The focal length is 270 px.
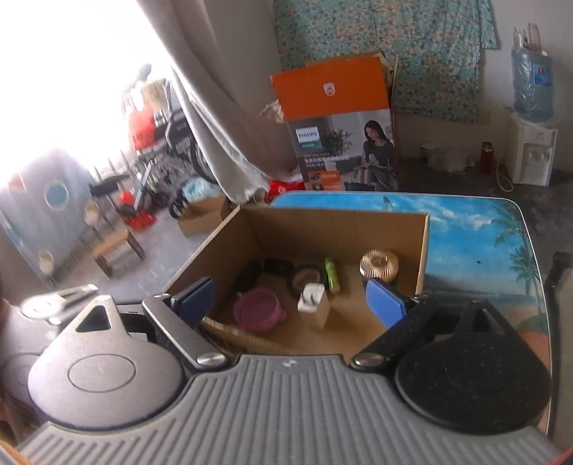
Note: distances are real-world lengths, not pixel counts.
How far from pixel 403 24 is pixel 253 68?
0.937 m

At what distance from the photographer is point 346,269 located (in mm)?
444

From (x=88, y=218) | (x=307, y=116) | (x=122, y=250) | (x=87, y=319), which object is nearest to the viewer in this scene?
(x=87, y=319)

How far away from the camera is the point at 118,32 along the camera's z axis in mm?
1563

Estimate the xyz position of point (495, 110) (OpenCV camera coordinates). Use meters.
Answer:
(1.226, -0.647, 1.149)

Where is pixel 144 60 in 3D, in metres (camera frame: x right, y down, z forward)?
(-1.316, -1.432, 1.849)

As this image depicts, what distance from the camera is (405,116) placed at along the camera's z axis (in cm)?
148.5

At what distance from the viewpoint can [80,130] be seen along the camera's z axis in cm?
165.9

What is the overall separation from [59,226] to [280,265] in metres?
2.203

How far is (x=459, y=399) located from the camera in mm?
38

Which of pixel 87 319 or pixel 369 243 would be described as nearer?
pixel 87 319

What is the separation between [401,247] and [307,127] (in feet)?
2.791

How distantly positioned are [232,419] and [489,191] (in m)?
1.583

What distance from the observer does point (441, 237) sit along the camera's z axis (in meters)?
0.436

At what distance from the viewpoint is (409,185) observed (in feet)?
4.640

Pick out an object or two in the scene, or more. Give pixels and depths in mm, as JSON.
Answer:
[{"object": "purple round lid", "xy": [259, 309], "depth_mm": 410}, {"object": "gold-lidded jar", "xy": [379, 267], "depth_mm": 369}, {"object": "table", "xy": [475, 236], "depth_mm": 407}, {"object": "green tube", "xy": [331, 274], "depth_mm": 425}]

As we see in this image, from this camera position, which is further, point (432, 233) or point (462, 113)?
point (462, 113)

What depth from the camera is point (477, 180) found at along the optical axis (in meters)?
1.259
